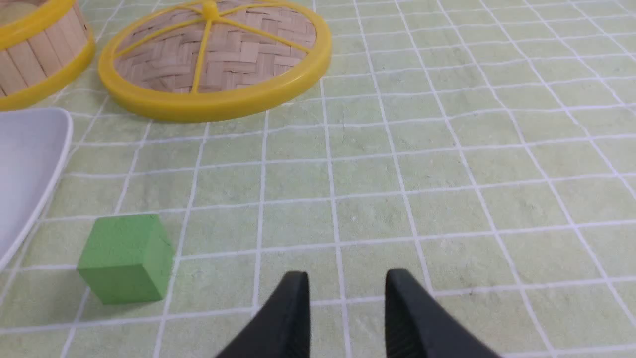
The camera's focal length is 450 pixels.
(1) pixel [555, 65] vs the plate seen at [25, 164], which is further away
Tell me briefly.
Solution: Of pixel [555, 65] and the plate seen at [25, 164], the camera is farther from pixel [555, 65].
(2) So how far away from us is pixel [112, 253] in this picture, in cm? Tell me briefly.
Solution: The distance between the lens and pixel [112, 253] is 21.9 cm.
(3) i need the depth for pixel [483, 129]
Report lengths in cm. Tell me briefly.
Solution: Pixel [483, 129] lies at roughly 32.4 cm from the camera.
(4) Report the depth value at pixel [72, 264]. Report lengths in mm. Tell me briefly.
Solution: Along the camera's viewing axis, pixel [72, 264] is 257 mm out.
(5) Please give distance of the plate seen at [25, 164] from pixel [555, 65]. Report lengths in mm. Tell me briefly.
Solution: A string stretched from the plate seen at [25, 164] to pixel [555, 65] would measure 415 mm.
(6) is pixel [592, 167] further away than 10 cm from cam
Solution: yes
